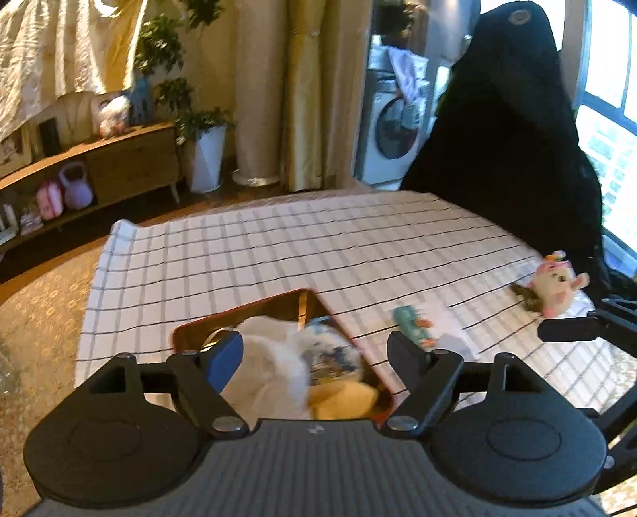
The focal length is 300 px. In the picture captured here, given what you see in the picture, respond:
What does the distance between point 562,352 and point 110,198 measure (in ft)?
6.020

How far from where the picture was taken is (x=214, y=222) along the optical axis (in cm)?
57.9

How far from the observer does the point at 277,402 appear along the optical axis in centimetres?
20.7

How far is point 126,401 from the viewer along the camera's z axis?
6.1 cm

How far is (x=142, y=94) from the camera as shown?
1.282 meters

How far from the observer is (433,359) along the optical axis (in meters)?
0.101

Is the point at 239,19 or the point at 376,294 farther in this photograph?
the point at 239,19

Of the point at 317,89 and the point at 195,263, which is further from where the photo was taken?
the point at 317,89

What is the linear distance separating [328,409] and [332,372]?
38 mm

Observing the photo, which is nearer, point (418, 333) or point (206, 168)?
point (418, 333)

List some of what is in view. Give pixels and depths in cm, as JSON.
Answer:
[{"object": "pink plush toy", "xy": [555, 282], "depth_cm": 39.8}, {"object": "tin", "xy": [279, 304], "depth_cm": 35.7}, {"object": "yellow plush", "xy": [342, 402], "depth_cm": 25.7}, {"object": "white cloth", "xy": [271, 366], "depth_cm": 22.2}]

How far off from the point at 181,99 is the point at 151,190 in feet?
1.825

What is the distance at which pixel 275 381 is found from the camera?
216 mm

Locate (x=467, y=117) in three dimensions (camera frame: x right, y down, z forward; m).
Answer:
(0.452, -0.438, 0.725)

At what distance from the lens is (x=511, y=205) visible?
27.11 inches

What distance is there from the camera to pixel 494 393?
0.206ft

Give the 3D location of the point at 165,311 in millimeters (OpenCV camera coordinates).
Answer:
(-216, 68, 388)

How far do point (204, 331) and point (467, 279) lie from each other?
0.440 meters
